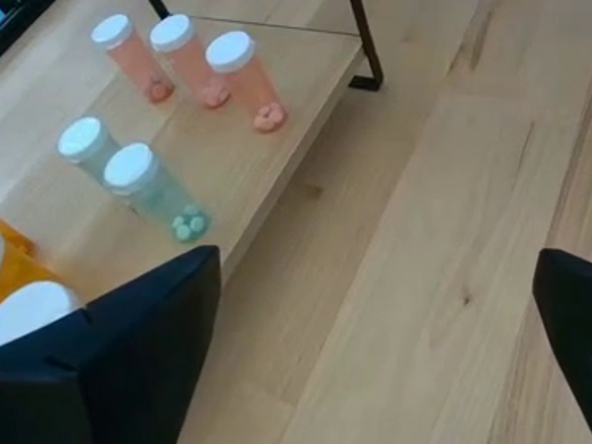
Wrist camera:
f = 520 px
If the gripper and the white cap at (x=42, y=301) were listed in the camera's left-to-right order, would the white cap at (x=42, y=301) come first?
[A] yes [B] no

A

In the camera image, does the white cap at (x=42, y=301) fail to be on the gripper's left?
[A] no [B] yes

A

